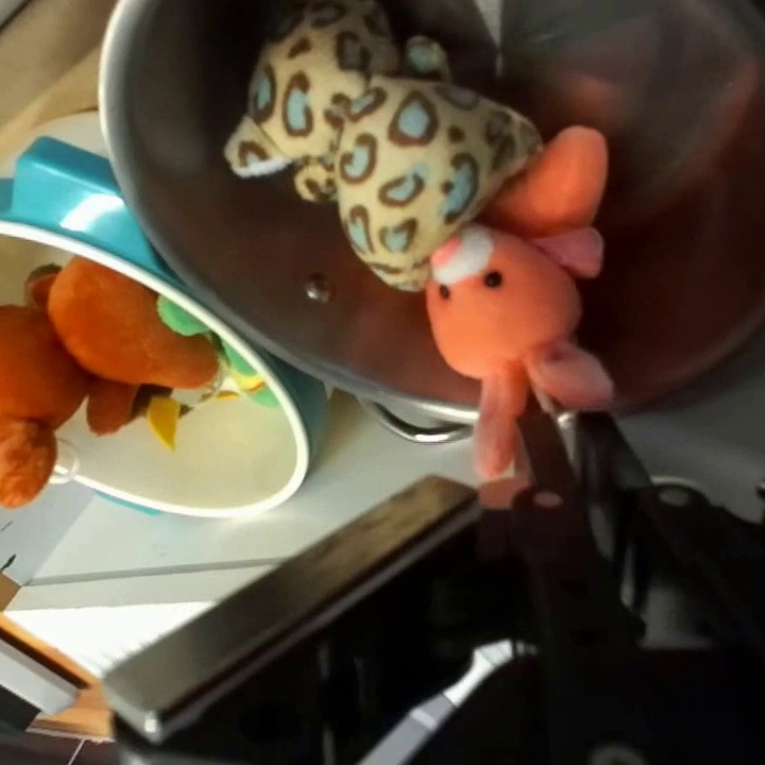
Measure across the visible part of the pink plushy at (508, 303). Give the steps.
Actual size ≈ 3.5 cm
Opposite edges: (427, 306), (579, 301)
Size in pixels = sqrt((579 - 427)^2 + (306 - 301)^2) = 152 px
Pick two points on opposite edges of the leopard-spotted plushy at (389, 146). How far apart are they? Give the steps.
Actual size ≈ 5.8 cm
Opposite edges: (261, 53), (478, 212)
Size in pixels = sqrt((478 - 261)^2 + (212 - 53)^2) = 269 px
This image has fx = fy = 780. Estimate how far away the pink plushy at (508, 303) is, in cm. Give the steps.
Distance from the camera = focal length * actual size / size in pixels = 780 * 3.5 / 152 = 18.0 cm
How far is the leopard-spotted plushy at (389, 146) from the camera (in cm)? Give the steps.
Distance from the camera = focal length * actual size / size in pixels = 780 * 5.8 / 269 = 16.8 cm
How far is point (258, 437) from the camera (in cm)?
25.7
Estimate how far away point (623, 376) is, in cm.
17.4
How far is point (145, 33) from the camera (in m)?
0.135
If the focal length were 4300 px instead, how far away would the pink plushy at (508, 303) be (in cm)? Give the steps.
Distance from the camera = focal length * actual size / size in pixels = 4300 * 3.5 / 152 = 99.0 cm
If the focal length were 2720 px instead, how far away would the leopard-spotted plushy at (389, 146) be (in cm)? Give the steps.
Distance from the camera = focal length * actual size / size in pixels = 2720 * 5.8 / 269 = 58.6 cm
